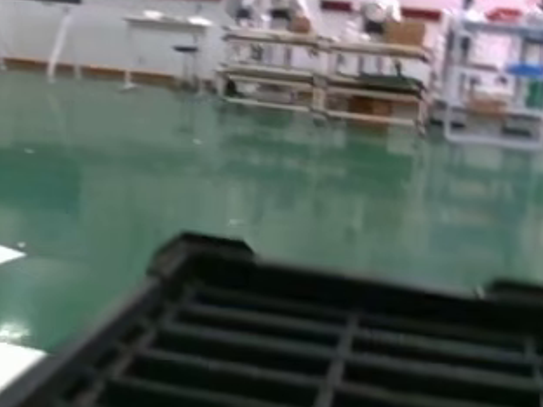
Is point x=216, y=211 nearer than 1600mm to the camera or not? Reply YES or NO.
NO
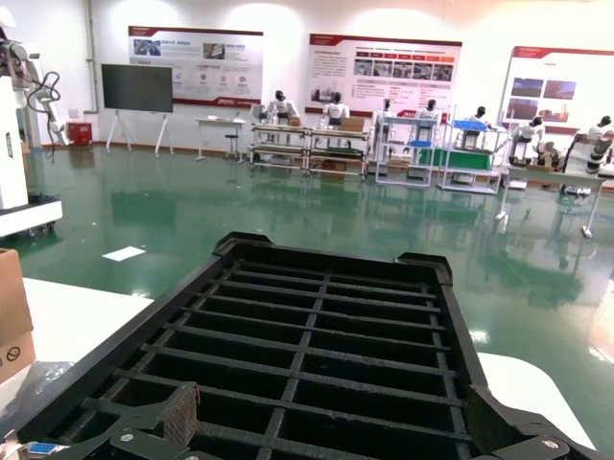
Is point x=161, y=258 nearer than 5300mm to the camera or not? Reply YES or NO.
YES
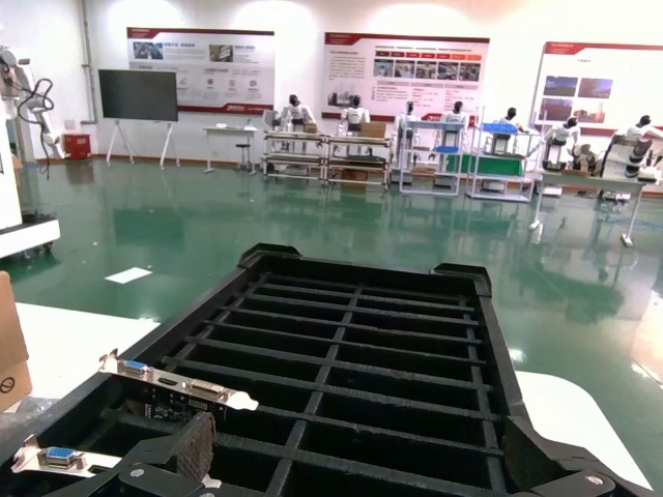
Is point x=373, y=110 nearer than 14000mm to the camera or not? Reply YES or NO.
YES
